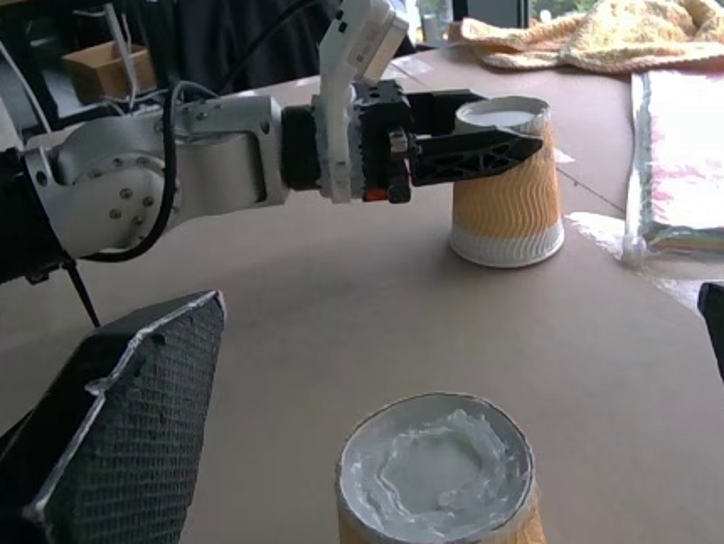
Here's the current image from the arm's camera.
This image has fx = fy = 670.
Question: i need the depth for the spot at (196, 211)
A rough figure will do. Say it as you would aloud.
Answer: thirty-six centimetres

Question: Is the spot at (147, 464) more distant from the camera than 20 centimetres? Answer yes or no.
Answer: no

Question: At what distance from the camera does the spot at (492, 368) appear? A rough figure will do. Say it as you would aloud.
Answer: thirty-three centimetres

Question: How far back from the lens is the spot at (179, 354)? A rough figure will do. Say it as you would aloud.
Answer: nine centimetres

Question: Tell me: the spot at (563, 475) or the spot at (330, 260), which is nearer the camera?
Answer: the spot at (563, 475)

